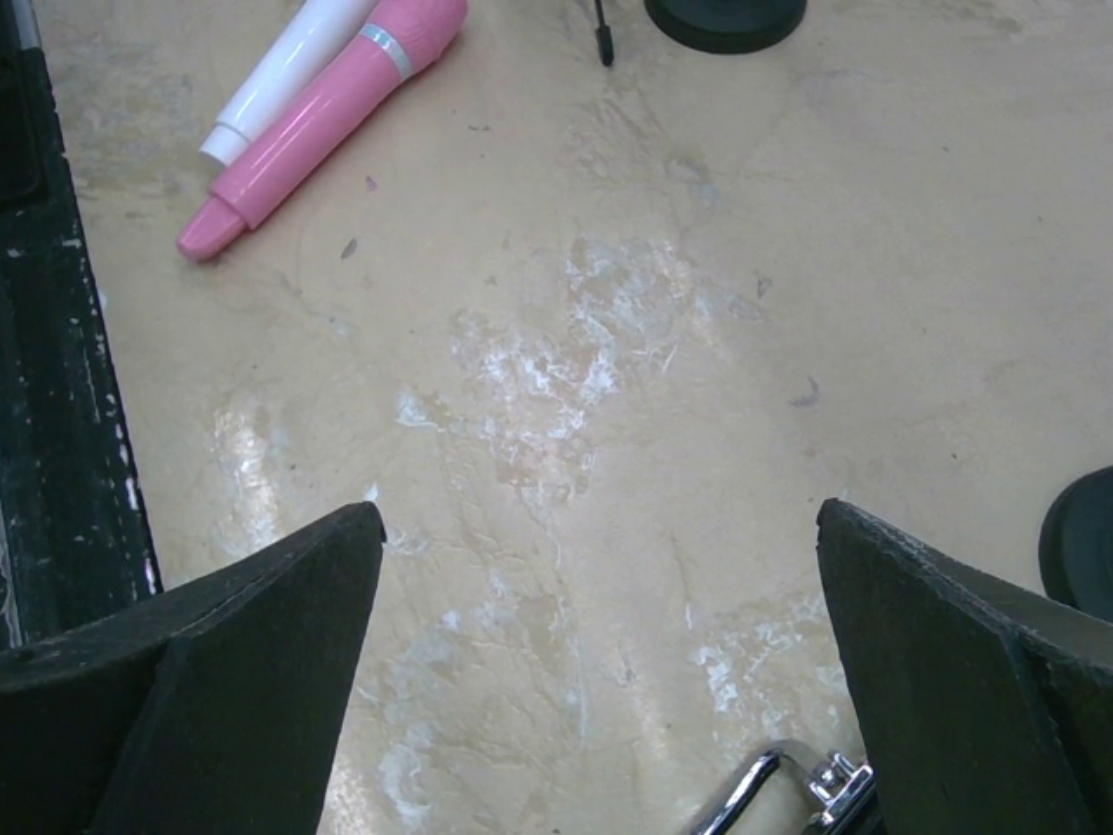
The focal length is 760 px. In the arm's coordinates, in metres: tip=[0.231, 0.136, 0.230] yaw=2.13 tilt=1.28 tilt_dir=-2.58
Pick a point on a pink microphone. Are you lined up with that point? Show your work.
Pink microphone: at (407, 33)
Spot straight below the gripper: (602, 702)
Gap right in the image ≈ -0.116 m
Gap up in the image ≈ 0.372 m
Image right, in the arm's axes = (cos(yaw), sin(yaw)) = (cos(2.13), sin(2.13)) = (-0.531, 0.848)
Image up, in the arm's axes = (-sin(yaw), cos(yaw)) = (-0.848, -0.531)
Move = gap right × image right + gap up × image up = -0.116 × (-0.531, 0.848) + 0.372 × (-0.848, -0.531) = (-0.254, -0.296) m
Target = tip + move = (0.231, 0.136) + (-0.254, -0.296) = (-0.023, -0.160) m
Distance to move = √((-0.254)² + (-0.296)²) = 0.390 m
Lined up (within 0.02 m)? 0.390 ≥ 0.02, so no
